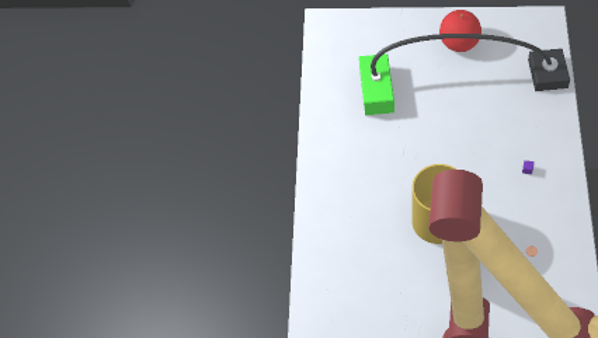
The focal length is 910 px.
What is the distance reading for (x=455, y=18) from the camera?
5.449 feet

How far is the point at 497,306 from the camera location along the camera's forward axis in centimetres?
143.5

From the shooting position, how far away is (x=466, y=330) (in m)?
1.27

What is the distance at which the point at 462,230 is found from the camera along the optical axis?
999 millimetres

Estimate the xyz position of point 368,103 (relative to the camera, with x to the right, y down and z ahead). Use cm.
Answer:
(12.3, -11.7, 162.1)

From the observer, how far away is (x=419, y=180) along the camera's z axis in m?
1.47

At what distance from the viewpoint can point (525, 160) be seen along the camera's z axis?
1551 mm

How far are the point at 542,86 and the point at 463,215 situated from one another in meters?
0.73

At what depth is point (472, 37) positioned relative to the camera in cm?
158.8

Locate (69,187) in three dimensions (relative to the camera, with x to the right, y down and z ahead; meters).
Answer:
(-0.577, 0.048, 2.407)

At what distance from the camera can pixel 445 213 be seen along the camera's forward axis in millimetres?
983

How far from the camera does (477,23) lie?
5.466 ft

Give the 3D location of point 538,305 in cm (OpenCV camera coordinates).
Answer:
(28.6, 16.3, 106.4)

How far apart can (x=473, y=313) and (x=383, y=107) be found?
521 millimetres
